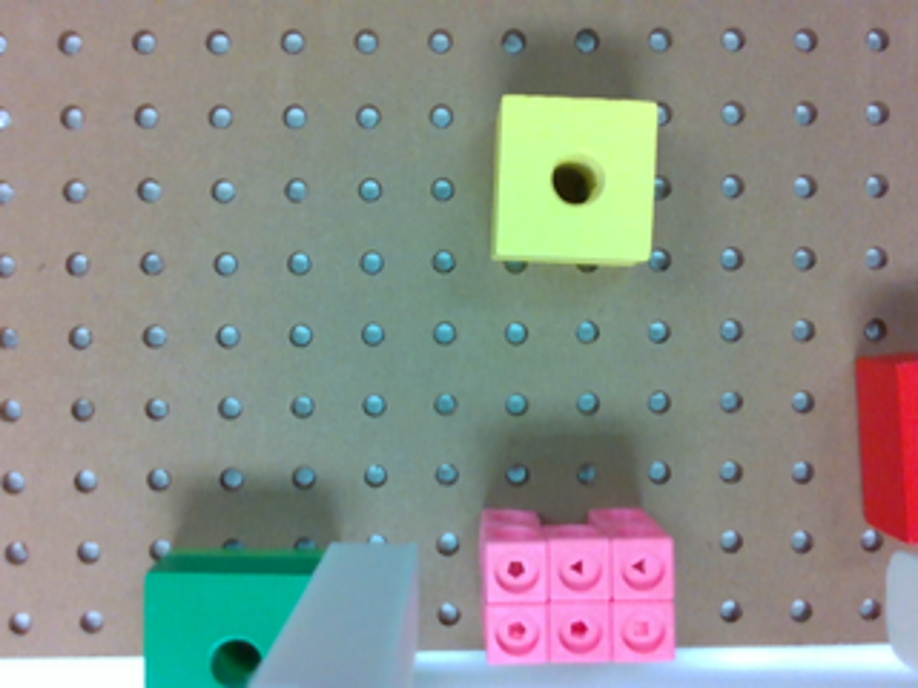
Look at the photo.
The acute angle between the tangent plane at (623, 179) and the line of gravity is 88 degrees.
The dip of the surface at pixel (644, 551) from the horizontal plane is 12 degrees.
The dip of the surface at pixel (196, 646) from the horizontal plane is 3 degrees.
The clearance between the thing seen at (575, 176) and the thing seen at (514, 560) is 3.4 in.
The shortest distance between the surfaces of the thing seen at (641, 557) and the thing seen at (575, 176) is 3.3 in.
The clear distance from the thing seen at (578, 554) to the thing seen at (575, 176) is 3.3 in.
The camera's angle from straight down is 3 degrees.
